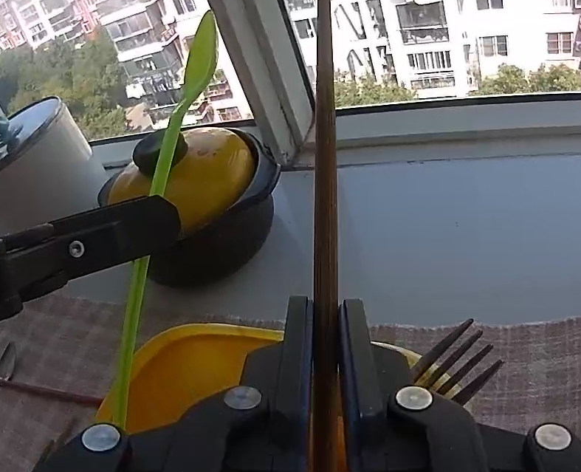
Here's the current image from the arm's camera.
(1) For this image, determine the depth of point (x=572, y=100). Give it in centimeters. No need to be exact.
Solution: 40
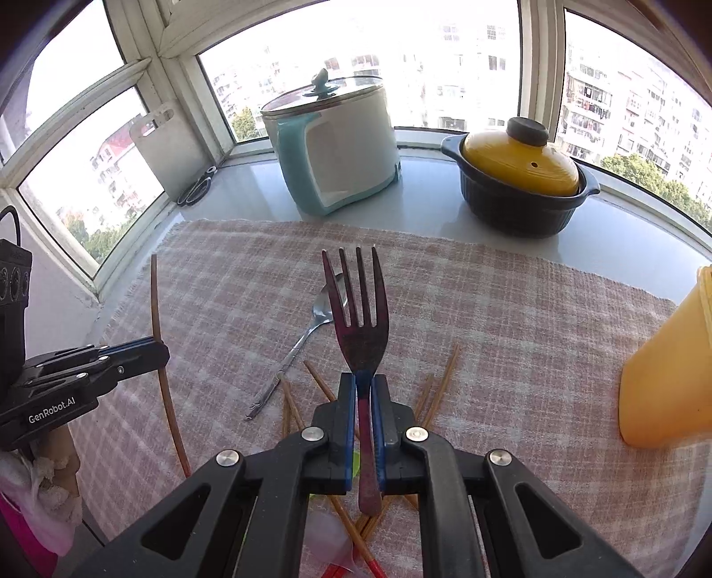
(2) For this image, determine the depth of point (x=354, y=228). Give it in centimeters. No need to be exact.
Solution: 32
